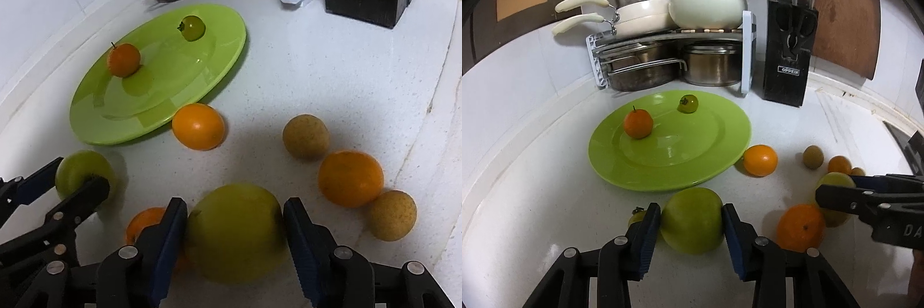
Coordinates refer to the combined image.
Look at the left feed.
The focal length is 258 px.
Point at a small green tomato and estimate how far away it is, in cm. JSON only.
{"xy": [193, 27], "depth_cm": 26.8}
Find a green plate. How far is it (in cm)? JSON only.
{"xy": [94, 119], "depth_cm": 24.1}
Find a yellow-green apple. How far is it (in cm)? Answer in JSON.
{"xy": [237, 233], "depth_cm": 10.2}
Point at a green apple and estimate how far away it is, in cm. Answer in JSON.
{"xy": [82, 168], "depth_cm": 16.1}
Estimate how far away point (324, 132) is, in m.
0.14
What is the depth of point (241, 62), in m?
0.24
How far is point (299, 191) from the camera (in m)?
0.15
